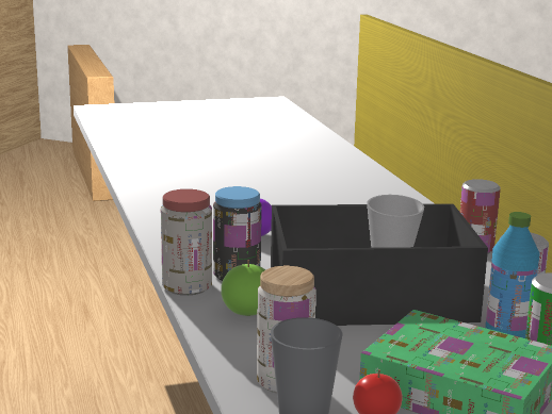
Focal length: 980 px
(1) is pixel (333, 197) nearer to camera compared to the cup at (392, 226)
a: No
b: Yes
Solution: a
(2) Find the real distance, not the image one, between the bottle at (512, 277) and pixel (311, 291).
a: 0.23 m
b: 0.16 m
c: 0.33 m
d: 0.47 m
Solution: c
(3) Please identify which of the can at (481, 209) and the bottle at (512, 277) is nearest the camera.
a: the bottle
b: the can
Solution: a
